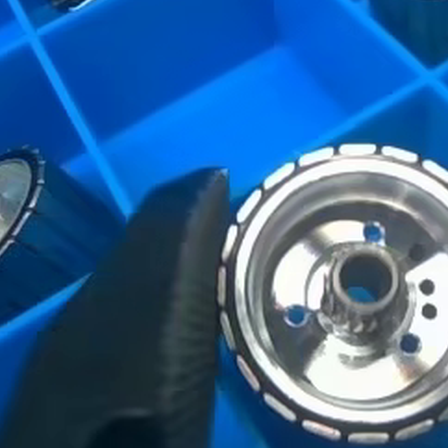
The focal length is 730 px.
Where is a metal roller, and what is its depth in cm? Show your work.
Pixel: (367, 289)
Edge pixels: (363, 145), (363, 443)
Size in pixels = 443 − 145 = 298 px
Actual size ≈ 3.8 cm
Distance = focal length × actual size / size in pixels = 730 × 3.8 / 298 = 9.3 cm
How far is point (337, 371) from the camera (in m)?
0.10
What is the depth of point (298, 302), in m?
0.10
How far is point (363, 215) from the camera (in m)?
0.10
